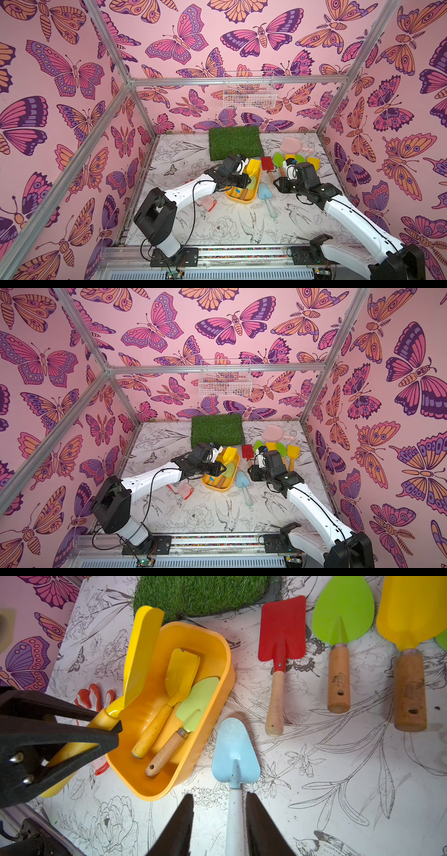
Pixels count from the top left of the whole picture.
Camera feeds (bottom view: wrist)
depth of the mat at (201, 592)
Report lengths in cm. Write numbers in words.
thirty-one centimetres
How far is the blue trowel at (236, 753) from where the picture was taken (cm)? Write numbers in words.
twenty-four centimetres
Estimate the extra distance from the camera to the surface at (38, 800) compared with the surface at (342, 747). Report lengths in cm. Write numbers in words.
twenty-two centimetres
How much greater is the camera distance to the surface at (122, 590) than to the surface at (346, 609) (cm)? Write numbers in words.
twenty-five centimetres
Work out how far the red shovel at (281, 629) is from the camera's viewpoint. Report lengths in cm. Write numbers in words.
twenty-four centimetres
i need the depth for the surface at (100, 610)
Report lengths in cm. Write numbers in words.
forty-nine centimetres
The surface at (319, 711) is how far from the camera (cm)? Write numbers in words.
twenty-one centimetres
